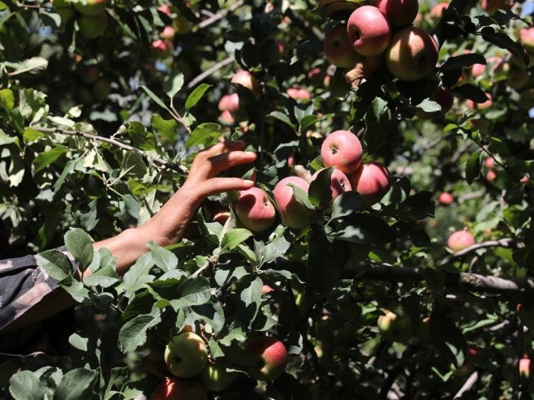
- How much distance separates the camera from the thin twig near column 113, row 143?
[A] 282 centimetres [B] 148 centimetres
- B
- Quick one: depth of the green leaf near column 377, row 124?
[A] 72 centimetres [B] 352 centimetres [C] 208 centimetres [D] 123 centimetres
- D
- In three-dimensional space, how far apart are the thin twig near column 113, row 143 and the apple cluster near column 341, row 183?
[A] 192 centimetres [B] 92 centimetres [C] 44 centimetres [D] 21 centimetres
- C
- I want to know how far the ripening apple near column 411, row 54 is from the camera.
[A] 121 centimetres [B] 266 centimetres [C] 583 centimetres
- A
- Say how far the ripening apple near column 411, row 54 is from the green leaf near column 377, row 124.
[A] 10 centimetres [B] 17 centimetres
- A
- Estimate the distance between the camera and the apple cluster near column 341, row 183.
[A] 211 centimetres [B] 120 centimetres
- B
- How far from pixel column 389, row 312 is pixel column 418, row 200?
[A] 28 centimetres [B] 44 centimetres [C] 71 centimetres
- B
